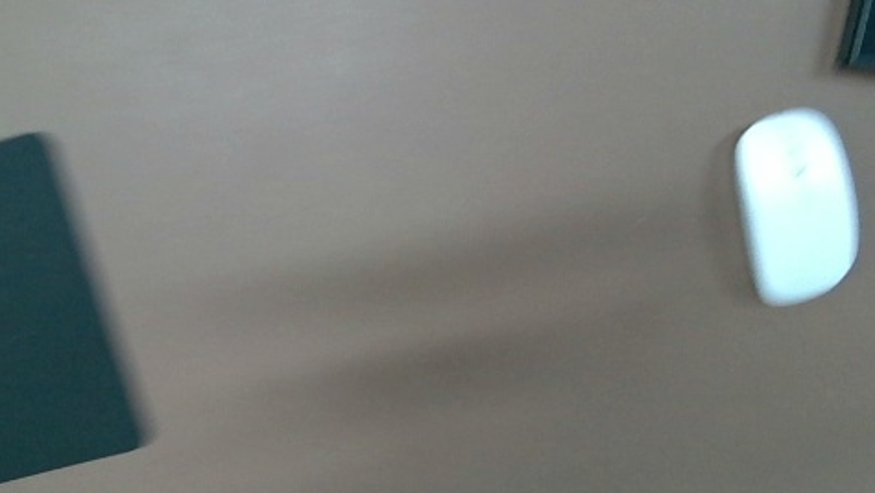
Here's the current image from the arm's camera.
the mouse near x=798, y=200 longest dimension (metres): 0.116
